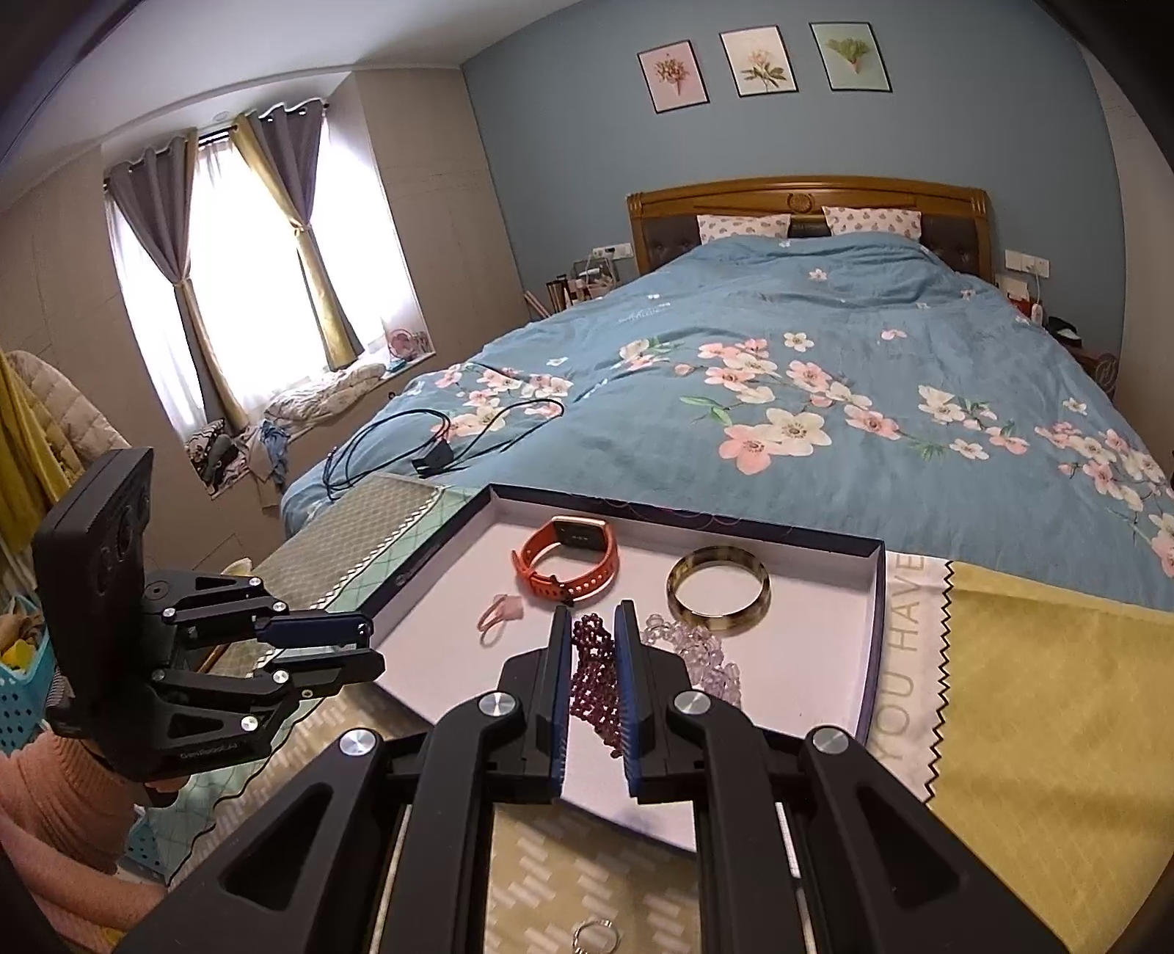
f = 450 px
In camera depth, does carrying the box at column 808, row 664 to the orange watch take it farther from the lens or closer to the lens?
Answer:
farther
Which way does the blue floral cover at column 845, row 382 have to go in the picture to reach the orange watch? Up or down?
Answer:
down
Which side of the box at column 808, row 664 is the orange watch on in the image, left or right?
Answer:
left
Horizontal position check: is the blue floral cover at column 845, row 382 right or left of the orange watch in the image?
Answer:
right
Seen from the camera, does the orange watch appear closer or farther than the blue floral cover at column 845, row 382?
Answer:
closer
